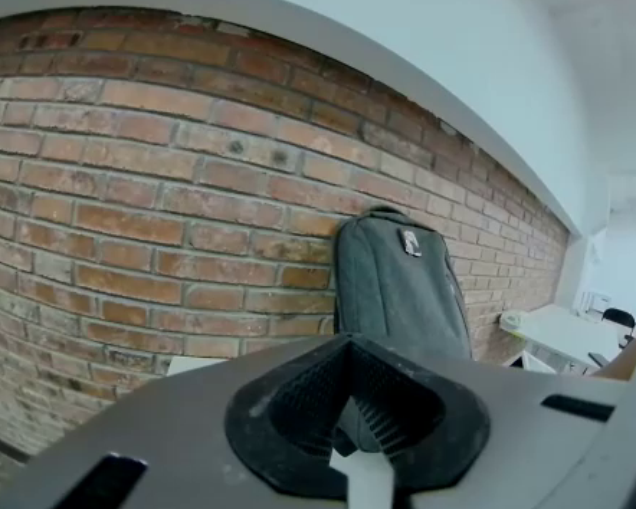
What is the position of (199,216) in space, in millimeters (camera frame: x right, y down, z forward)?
(-218, -66, 372)

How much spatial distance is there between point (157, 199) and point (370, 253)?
0.390 m

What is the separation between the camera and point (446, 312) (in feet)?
1.094

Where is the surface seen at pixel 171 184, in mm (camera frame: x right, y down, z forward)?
(-264, -118, 343)

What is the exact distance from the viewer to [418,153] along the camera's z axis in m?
0.491

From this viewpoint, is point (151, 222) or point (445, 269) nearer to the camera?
point (151, 222)

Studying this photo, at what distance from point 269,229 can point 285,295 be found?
5.64 inches

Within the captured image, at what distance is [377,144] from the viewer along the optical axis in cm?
45.0

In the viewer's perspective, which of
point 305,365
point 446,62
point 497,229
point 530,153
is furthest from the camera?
point 497,229

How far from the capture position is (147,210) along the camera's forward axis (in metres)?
0.338

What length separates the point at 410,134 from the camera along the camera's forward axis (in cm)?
47.2

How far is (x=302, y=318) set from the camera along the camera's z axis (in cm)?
48.5

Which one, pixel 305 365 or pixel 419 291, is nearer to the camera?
pixel 305 365

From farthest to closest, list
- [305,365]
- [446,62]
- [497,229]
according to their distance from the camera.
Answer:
[497,229] → [446,62] → [305,365]

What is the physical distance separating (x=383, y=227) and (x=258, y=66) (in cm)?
41.0

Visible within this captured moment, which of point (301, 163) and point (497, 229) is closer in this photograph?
point (301, 163)

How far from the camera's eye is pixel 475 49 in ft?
0.991

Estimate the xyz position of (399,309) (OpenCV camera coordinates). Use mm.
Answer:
(120, 85, 310)

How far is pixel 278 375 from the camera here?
0.076 m

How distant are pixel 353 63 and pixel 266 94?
184 mm

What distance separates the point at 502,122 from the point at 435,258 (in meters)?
0.430

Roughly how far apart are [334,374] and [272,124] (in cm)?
42.2

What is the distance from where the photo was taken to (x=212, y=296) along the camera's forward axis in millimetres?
411
